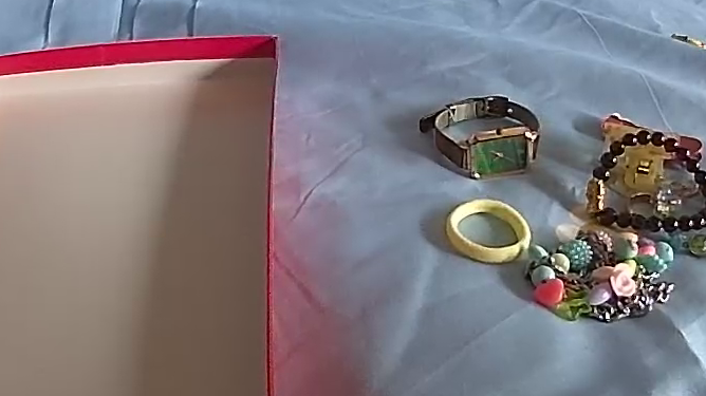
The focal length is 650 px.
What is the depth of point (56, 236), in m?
0.277
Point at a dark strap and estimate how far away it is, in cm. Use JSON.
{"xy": [481, 138], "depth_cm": 31.3}
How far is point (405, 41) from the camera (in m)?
0.411
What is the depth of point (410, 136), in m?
0.347
